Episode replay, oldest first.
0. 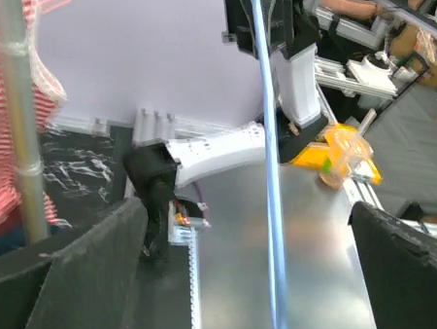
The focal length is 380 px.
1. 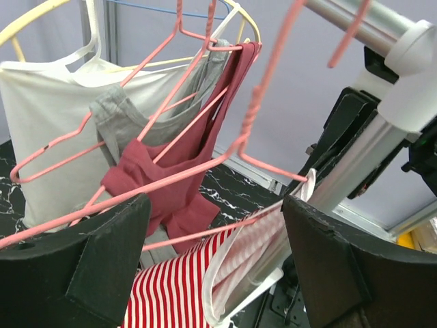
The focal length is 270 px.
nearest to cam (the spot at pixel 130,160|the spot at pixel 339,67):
the spot at pixel 130,160
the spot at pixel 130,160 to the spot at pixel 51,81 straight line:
17.3 cm
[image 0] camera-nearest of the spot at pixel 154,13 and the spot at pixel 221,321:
the spot at pixel 221,321
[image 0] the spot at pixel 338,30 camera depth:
87.1 cm
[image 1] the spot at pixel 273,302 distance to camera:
57.3 cm
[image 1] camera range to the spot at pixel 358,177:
18.2 cm
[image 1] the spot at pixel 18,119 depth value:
34.0 cm
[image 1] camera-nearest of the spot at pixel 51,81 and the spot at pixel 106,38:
the spot at pixel 51,81
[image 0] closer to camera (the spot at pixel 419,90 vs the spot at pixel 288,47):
the spot at pixel 288,47
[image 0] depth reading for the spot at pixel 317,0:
74.2 cm
